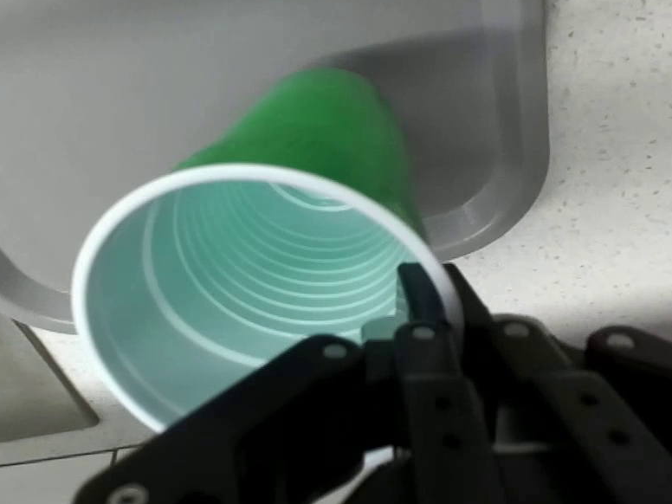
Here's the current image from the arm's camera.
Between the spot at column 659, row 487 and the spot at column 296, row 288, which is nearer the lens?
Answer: spot at column 659, row 487
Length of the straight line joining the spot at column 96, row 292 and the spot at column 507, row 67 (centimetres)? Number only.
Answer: 19.5
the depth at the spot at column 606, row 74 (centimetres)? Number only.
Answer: 28.7
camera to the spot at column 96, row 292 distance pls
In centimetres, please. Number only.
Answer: 15.7
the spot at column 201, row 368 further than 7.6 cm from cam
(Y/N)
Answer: Y.
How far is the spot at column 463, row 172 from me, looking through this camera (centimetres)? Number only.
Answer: 31.7
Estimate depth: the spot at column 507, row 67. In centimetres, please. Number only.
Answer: 26.9
